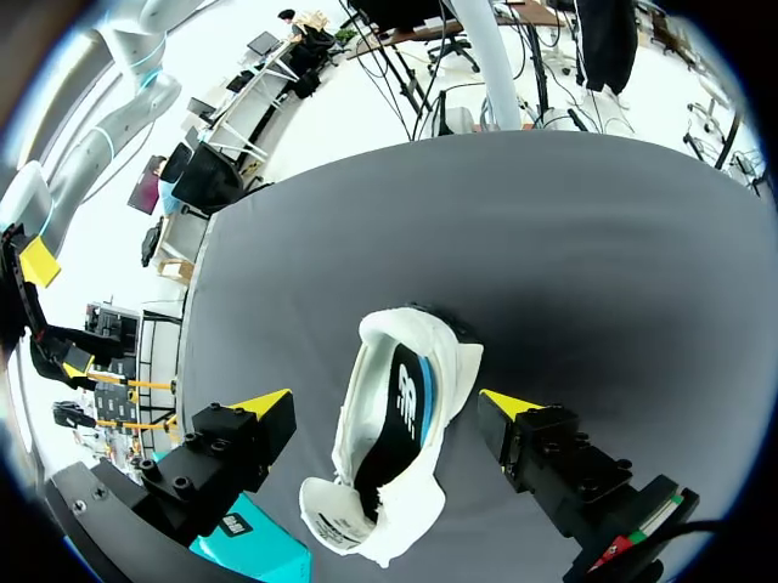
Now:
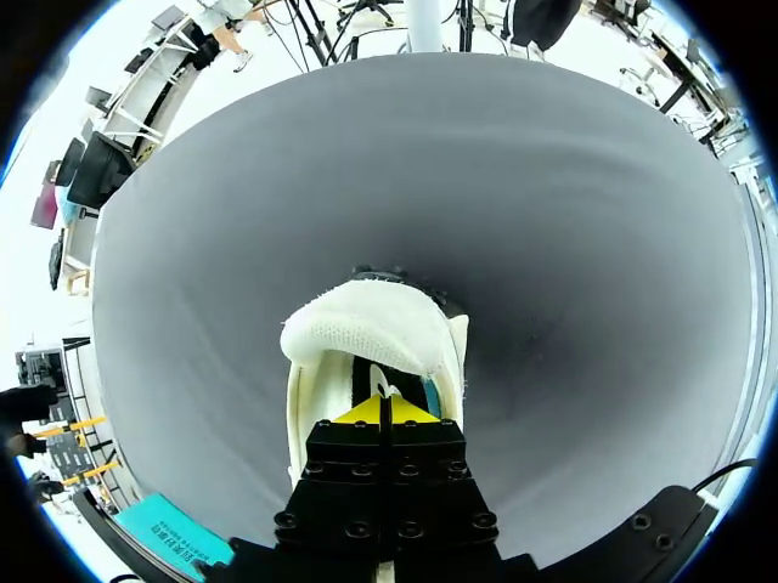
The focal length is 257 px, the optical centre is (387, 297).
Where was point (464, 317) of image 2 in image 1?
[480, 346]
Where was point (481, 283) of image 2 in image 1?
[496, 320]
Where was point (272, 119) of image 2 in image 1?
[366, 181]
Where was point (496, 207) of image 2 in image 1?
[515, 265]
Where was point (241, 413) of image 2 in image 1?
[314, 390]
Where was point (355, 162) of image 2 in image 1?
[423, 226]
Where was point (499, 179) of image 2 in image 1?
[520, 243]
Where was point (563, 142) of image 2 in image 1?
[581, 208]
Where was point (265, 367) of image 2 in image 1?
[342, 359]
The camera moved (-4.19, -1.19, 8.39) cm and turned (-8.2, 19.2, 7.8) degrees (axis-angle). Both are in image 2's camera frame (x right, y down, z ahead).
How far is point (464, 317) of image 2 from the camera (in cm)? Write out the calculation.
In image 1: (480, 346)
Lens distortion: small
Corrected for the turn = (480, 346) rotated by (8.2, -19.2, -7.8) degrees = (392, 300)
Parallax in x = 392 - 464 = -72 px
Pixels from centre = 392 - 387 = 5 px
Depth = (focal length · move right - pixels from centre · move ahead) / parallax = (257 · (-4.19) - 5 · 8.39) / (-72) = (-1076.83 - 41.95) / (-72) = -1118.78 / (-72) = 15.5 cm
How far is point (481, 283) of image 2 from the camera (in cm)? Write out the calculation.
In image 1: (496, 320)
Lens distortion: too large to triangulate
Estimated depth ≈ 16.8 cm
